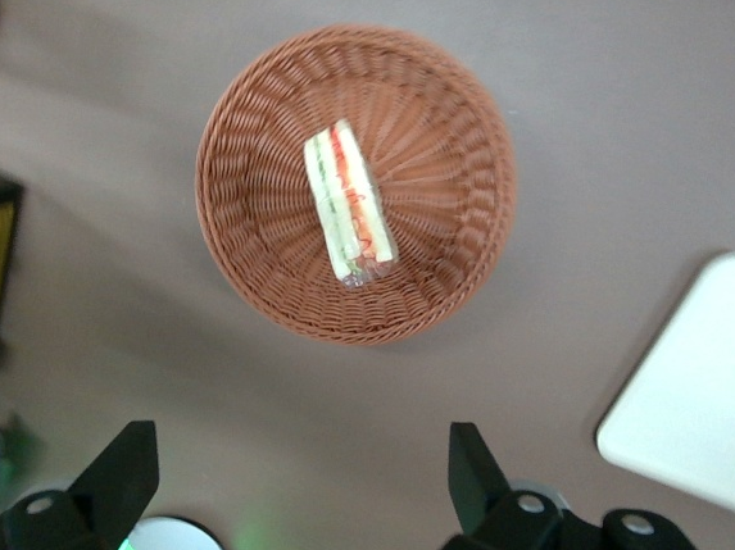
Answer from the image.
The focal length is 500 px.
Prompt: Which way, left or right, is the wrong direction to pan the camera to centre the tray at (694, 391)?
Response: left

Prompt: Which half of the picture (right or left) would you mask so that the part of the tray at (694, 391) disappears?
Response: right

